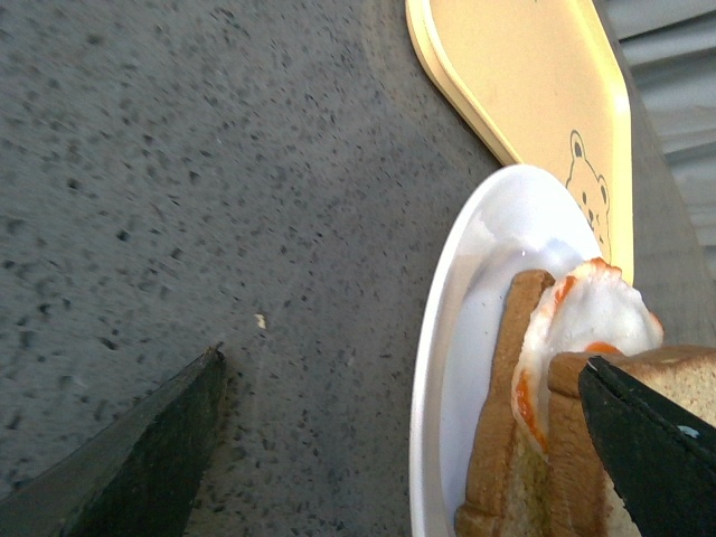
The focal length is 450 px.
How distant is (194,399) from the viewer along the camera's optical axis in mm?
85

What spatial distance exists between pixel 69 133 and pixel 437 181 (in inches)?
5.12

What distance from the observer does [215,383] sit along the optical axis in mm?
97

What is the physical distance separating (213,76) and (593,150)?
1.098ft

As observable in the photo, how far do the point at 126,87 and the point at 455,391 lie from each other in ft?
0.464

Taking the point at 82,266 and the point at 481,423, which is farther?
the point at 481,423

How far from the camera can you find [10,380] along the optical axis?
0.246 feet

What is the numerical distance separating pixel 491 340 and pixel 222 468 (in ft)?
0.411

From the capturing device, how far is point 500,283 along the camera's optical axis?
0.633 ft

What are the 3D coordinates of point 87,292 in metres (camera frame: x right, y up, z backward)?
(-0.052, -0.004, -0.085)

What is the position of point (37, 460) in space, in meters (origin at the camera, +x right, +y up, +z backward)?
(-0.055, -0.032, -0.076)

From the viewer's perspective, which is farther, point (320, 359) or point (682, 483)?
point (320, 359)

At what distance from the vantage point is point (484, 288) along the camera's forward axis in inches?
7.25

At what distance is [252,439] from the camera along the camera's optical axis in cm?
10.8

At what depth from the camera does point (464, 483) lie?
16.8 centimetres

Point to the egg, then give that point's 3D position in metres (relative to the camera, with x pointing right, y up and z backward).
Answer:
(593, 324), at (0.099, -0.021, -0.187)

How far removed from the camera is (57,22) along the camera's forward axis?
8.6cm

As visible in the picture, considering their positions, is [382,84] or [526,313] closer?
[382,84]
